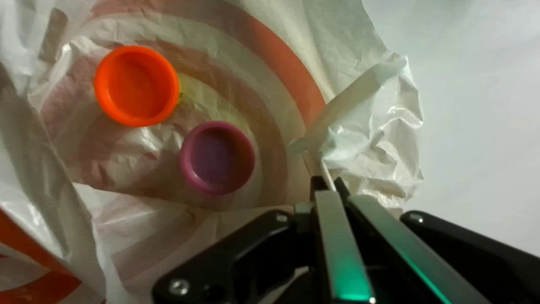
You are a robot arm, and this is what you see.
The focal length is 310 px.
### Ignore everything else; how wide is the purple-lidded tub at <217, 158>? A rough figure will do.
5cm.

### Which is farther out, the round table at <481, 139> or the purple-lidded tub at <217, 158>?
The round table.

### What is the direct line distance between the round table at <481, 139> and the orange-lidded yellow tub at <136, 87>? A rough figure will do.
29cm.

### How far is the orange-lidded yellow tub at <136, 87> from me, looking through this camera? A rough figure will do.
20cm.

